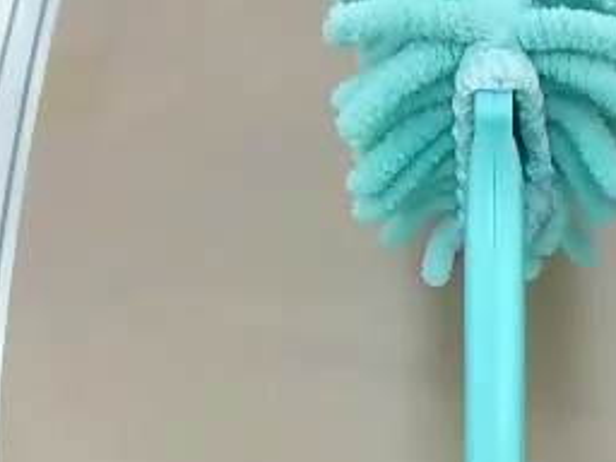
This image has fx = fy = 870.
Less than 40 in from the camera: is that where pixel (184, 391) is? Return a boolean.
True
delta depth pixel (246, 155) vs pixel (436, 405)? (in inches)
2.5
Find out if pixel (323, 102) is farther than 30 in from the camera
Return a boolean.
False
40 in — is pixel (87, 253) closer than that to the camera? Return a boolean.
True
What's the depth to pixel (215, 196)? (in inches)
17.1
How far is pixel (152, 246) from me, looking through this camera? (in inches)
17.0
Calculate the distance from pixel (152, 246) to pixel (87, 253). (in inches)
1.4
